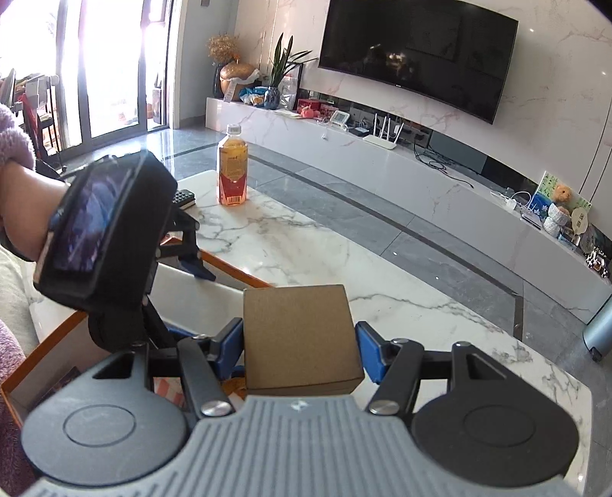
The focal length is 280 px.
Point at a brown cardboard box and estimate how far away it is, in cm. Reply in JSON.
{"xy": [299, 337], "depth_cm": 11.9}
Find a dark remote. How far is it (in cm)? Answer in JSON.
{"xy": [183, 199], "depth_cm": 59.7}
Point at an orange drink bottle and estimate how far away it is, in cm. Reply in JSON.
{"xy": [231, 170], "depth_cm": 58.7}
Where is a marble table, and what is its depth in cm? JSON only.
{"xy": [306, 252], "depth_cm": 55.2}
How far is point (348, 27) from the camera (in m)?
1.539
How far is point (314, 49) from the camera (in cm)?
205.2
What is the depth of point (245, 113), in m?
2.686
